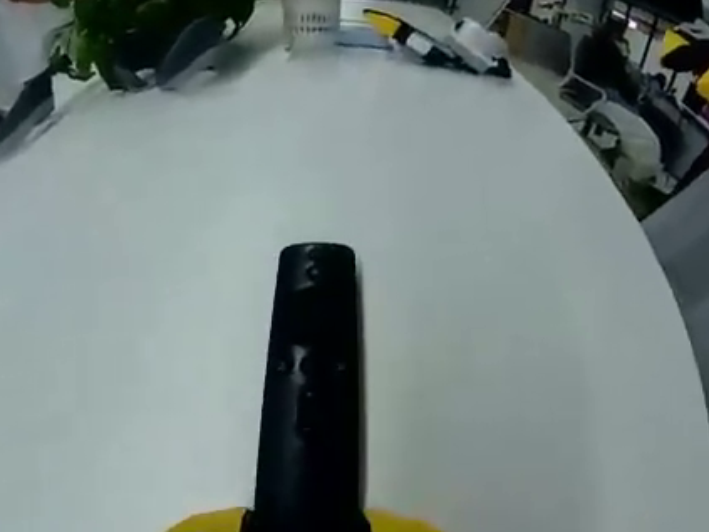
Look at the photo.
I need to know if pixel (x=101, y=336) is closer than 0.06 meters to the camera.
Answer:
No.
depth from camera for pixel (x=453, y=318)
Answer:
Looks like 0.171 meters.
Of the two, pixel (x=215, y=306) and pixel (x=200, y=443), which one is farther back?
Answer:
Pixel (x=215, y=306) sits farther back.
